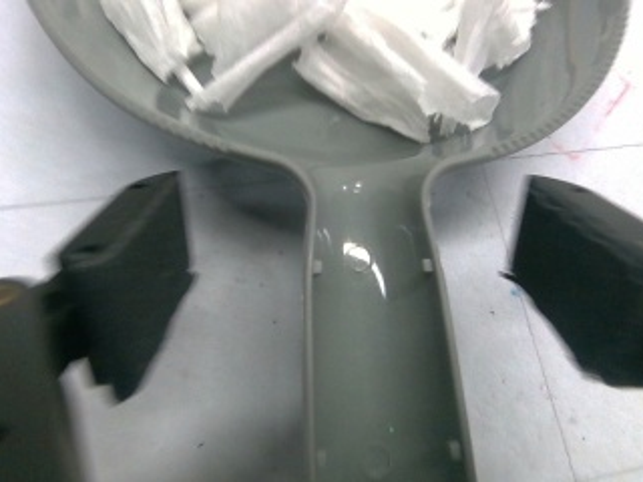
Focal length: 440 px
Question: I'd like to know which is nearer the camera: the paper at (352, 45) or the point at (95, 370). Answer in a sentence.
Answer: Between the paper at (352, 45) and the point at (95, 370), the one that comes first in depth is the point at (95, 370).

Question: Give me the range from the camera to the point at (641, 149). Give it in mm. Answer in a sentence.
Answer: From the viewpoint of this photo, the point at (641, 149) is 136 millimetres away.

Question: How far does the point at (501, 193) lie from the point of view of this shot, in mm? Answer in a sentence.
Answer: The point at (501, 193) lies at roughly 134 millimetres from the camera.

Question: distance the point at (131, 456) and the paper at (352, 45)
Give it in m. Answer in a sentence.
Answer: Between the point at (131, 456) and the paper at (352, 45), the distance is 0.110 metres.

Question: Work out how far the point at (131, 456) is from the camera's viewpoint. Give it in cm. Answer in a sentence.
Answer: The point at (131, 456) lies at roughly 9.9 centimetres from the camera.

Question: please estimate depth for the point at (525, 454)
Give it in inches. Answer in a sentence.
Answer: The distance between the lens and the point at (525, 454) is 4.3 inches.

